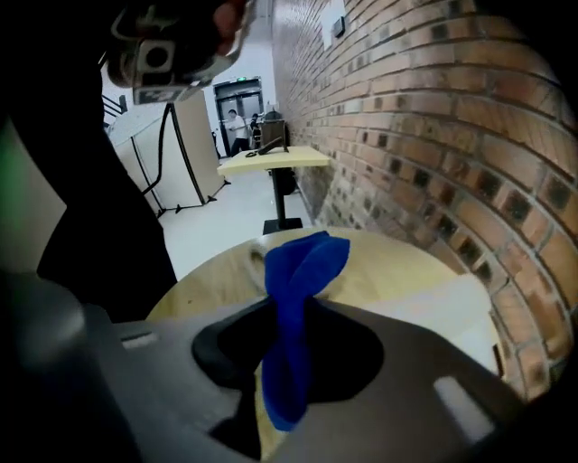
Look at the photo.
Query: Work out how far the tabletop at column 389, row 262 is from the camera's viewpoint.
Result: I'd say 207 mm.
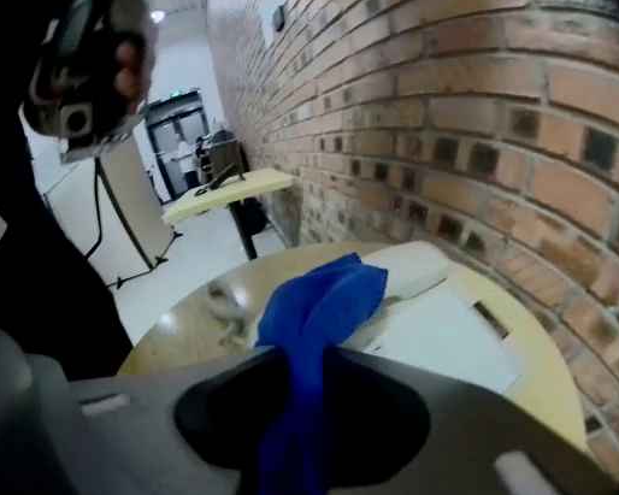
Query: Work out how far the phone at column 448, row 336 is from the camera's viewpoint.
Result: I'd say 111 mm.
